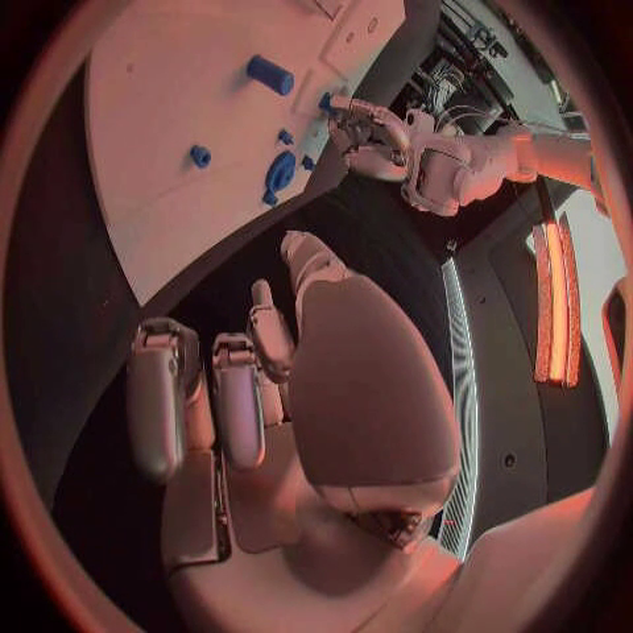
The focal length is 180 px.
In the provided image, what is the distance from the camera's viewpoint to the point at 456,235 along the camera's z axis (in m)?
2.02

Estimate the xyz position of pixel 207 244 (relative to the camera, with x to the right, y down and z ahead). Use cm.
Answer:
(-14.7, -8.1, 21.7)

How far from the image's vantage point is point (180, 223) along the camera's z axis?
143 mm

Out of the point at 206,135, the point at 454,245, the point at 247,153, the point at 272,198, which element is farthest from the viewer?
the point at 454,245

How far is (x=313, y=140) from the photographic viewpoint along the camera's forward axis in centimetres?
26.3

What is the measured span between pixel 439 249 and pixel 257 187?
2.83 meters

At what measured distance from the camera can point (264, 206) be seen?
0.967ft

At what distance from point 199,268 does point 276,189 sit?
161 mm

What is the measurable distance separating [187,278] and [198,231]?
0.271 feet

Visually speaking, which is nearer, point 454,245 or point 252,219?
point 252,219

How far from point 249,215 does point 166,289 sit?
0.16 m

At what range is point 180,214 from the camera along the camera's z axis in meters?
0.14

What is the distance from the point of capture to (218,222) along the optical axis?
0.677ft

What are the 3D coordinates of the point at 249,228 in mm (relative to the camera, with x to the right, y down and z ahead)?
(-122, -137, 317)

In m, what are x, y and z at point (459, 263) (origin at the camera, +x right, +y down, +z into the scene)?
(2.146, -0.625, 2.019)

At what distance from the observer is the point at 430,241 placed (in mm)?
2176

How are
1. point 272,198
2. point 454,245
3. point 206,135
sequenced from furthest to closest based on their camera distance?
point 454,245 > point 272,198 > point 206,135

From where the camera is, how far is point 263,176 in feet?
0.73

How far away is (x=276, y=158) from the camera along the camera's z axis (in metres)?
0.22

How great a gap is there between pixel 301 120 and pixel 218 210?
0.16m

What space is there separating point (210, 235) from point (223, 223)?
24mm
